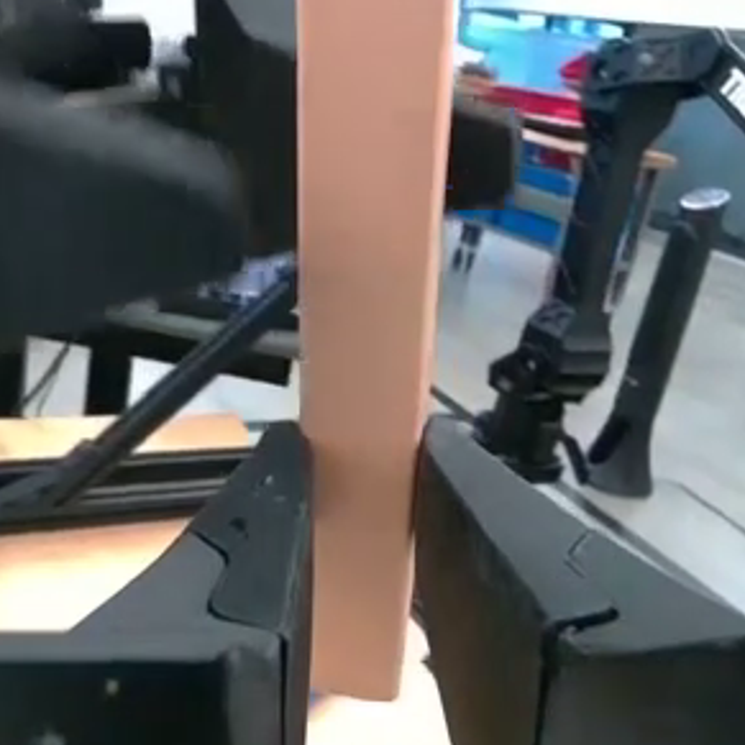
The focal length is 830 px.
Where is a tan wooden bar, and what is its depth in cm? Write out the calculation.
Pixel: (375, 247)
Endpoints: (300, 281), (436, 281)
Size in the image = 436 − 300 = 136 px
Actual size ≈ 1.5 cm
Depth = focal length × actual size ÷ size in the image = 830 × 1.5 ÷ 136 = 9.2 cm
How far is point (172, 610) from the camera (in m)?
0.06
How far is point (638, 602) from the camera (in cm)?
6.2
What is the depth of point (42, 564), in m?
0.57
